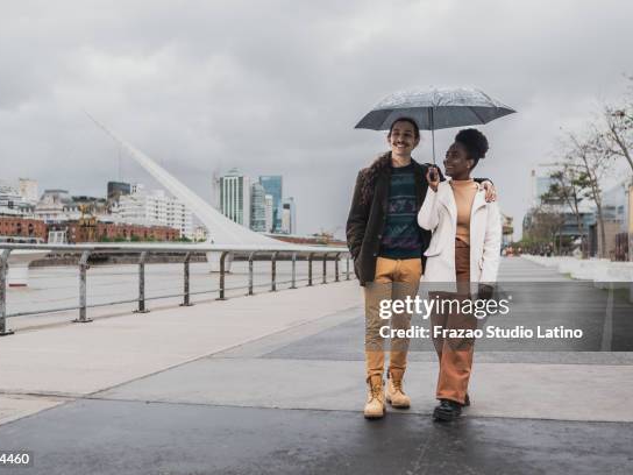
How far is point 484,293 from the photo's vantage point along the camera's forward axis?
4.37 meters

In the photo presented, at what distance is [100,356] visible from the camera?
7.18 m

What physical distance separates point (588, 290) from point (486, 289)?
1408cm

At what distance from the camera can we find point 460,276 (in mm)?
4476

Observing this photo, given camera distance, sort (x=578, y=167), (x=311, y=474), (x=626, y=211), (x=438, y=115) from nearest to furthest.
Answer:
(x=311, y=474) < (x=438, y=115) < (x=578, y=167) < (x=626, y=211)

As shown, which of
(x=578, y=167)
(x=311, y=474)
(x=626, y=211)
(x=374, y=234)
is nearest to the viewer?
(x=311, y=474)

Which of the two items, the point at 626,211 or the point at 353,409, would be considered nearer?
the point at 353,409

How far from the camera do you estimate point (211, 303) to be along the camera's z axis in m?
14.8

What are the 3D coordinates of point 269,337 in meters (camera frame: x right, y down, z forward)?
(-0.57, 1.20, 8.79)

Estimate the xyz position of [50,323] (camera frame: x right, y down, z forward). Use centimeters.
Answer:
(-395, 127, 1076)

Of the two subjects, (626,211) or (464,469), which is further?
(626,211)

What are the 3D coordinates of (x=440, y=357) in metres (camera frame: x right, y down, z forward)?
(0.79, 0.77, 4.66)

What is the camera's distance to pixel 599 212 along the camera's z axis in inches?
1234

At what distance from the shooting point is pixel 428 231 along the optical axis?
4562 mm

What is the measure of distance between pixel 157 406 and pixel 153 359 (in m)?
2.17

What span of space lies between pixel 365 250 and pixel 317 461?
135cm

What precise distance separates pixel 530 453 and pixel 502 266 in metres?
42.5

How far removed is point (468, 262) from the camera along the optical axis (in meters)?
4.48

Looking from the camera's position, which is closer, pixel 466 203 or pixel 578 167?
pixel 466 203

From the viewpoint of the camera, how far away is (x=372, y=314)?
4602 mm

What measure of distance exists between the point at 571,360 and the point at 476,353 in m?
0.90

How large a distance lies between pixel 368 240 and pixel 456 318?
0.73 m

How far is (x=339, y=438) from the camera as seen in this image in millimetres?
4054
